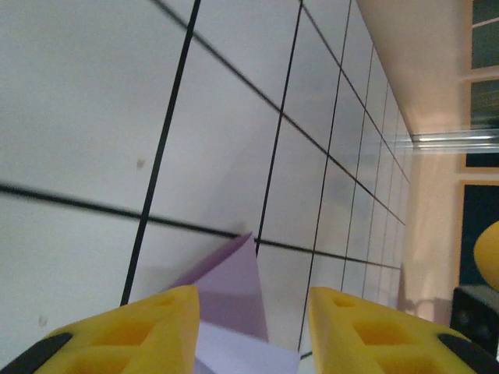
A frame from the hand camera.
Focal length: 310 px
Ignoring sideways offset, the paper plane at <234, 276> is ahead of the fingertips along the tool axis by 8.3 cm.
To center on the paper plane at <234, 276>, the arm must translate left.
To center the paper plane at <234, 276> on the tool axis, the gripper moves 1.1 cm to the left and 6.6 cm down.
